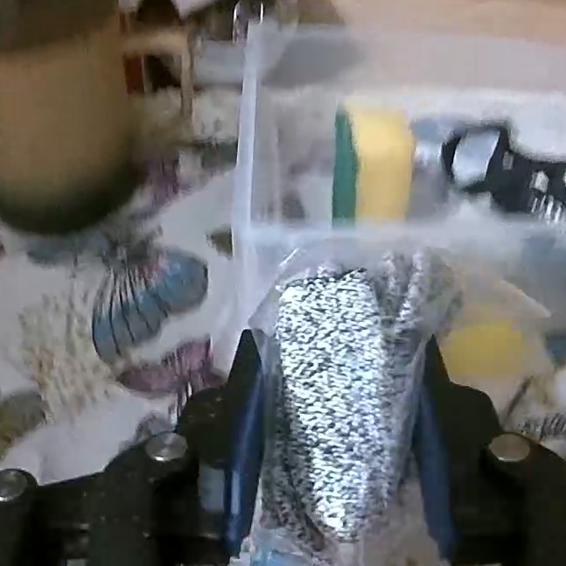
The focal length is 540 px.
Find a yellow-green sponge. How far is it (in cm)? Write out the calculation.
Position in the image: (375, 163)
Edges: (335, 161), (412, 164)
Apparent span = sqrt((412 - 335)**2 + (164 - 161)**2) = 77 px
Actual span ~ 3.1 cm
Depth = focal length * actual span / apparent span = 540 * 3.1 / 77 = 21.7 cm
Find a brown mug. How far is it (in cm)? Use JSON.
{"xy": [43, 119], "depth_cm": 20.3}
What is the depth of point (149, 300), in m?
0.219
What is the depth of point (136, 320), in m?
0.210
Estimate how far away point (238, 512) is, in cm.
7.0
